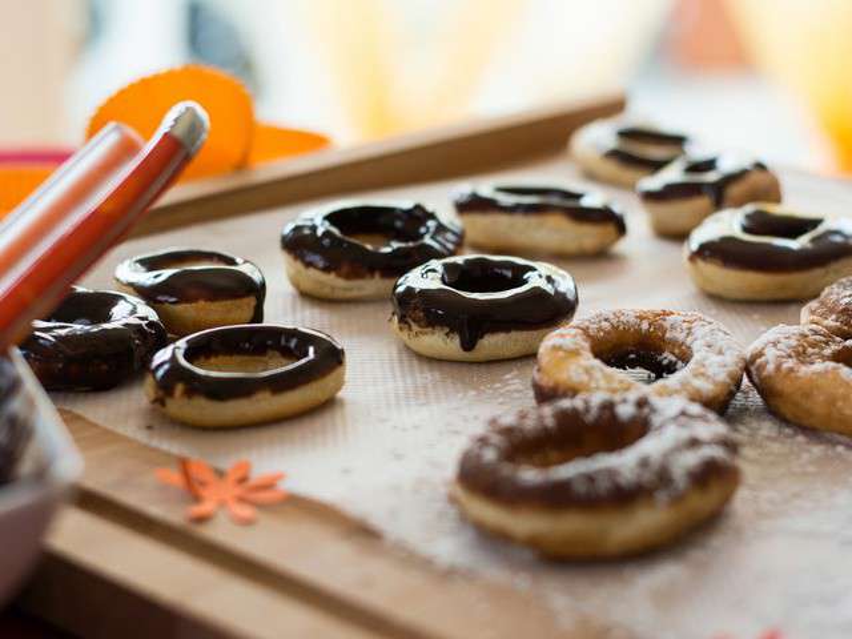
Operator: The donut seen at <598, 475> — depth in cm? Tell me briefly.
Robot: The donut seen at <598, 475> sits about 57.6 cm away.
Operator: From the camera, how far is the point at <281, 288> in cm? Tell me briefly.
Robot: Roughly 84.6 cm.
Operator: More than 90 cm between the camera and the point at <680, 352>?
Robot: No.
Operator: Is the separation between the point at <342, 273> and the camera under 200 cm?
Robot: Yes.
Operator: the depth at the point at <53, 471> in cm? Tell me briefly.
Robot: Close to 51.1 cm.
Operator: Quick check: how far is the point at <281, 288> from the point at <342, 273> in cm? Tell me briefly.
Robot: About 4.4 cm.
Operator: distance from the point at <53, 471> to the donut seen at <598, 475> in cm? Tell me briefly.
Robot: About 15.8 cm, straight-line.
